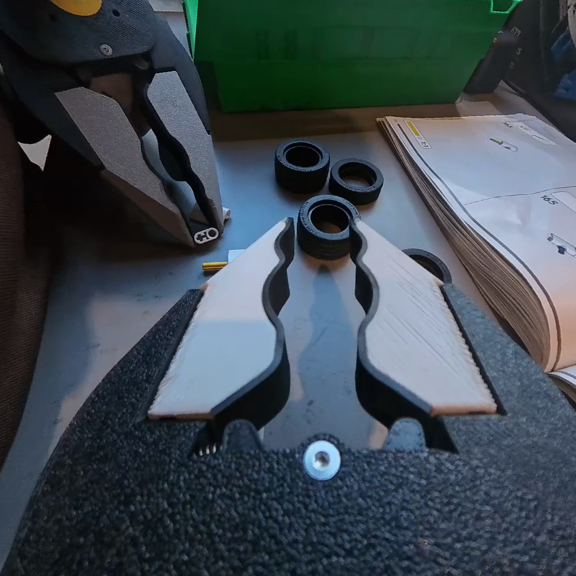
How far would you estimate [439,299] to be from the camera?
0.286ft

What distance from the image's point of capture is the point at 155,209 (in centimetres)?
19.7

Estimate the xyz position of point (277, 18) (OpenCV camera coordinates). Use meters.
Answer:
(-0.007, -0.210, 0.229)

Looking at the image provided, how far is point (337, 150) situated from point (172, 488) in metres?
0.282

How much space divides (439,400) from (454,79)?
37.4 centimetres

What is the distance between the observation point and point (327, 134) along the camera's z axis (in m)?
0.292

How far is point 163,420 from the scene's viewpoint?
0.223 ft

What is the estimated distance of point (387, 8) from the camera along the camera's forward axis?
0.231 metres

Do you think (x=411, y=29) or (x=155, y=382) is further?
(x=411, y=29)

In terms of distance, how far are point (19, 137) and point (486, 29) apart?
1.295 feet

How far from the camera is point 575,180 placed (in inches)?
9.03

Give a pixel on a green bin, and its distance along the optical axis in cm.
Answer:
(335, 39), 24.9 cm

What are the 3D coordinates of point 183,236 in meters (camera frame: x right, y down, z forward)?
(-0.064, -0.035, 0.209)

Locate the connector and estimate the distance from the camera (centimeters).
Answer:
[205,235], 21.7 centimeters

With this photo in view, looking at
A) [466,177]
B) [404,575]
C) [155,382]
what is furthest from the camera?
[466,177]

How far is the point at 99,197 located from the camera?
0.788 feet

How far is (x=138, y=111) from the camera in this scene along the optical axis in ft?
0.718

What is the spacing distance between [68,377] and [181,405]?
0.461ft

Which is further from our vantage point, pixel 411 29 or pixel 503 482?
pixel 411 29
